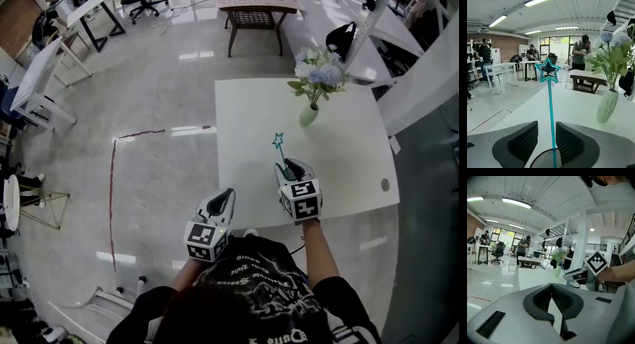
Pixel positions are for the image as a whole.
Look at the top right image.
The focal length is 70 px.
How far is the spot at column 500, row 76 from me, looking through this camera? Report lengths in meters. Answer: I'd say 3.565 meters.
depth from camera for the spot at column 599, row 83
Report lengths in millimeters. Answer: It's about 1388 millimeters away.
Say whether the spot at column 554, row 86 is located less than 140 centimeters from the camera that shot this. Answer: yes
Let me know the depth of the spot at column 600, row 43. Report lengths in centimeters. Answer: That's 20.7 centimeters.
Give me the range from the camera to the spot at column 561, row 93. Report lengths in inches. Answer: It's 20.7 inches away.
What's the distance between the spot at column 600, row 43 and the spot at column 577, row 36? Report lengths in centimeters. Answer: Approximately 639.1 centimeters.
